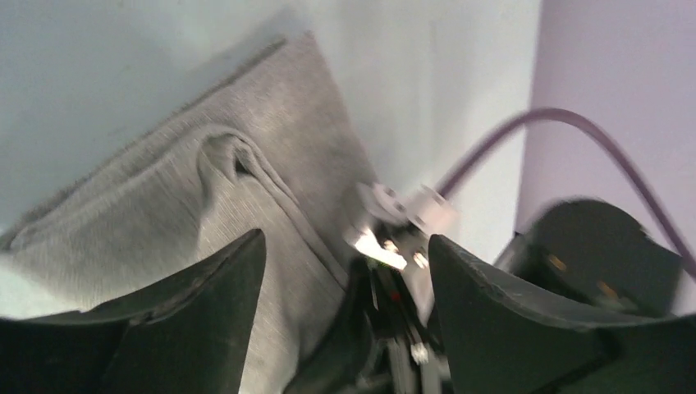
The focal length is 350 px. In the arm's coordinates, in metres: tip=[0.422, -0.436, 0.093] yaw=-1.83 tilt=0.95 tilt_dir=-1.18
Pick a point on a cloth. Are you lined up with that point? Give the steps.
Cloth: pixel (249, 164)
Going straight down, the gripper lands at: (264, 206)
Gap right in the image ≈ -0.008 m
Gap up in the image ≈ 0.025 m
Image right, in the arm's axes = (cos(yaw), sin(yaw)) = (cos(-1.83), sin(-1.83)) = (-0.256, -0.967)
Image up, in the arm's axes = (-sin(yaw), cos(yaw)) = (0.967, -0.256)
Move = gap right × image right + gap up × image up = -0.008 × (-0.256, -0.967) + 0.025 × (0.967, -0.256) = (0.026, 0.001) m
Goal = tip + move = (0.422, -0.436) + (0.026, 0.001) = (0.448, -0.435) m
Length of the move = √(0.026² + 0.001²) = 0.026 m
Lined up (within 0.02 m)? 0.026 ≥ 0.02, so no
